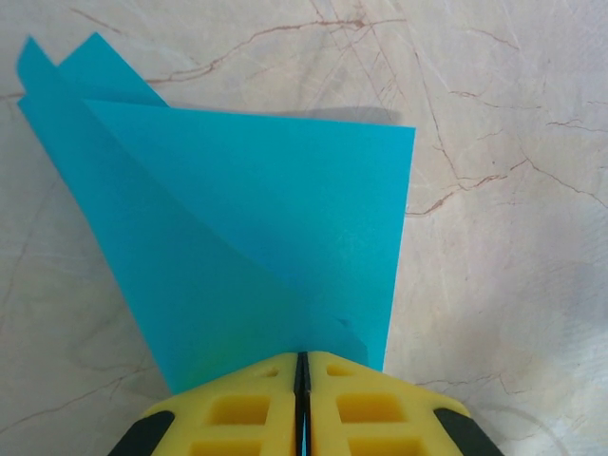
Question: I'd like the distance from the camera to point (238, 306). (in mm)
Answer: Its depth is about 81 millimeters.

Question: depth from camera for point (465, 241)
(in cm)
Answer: I'd say 11.9 centimeters.

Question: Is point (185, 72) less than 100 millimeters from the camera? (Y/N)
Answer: Y

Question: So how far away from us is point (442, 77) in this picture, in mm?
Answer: 98 millimeters.

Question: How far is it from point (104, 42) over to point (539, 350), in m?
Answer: Around 0.194 meters.

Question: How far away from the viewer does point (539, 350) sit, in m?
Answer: Close to 0.165 meters.

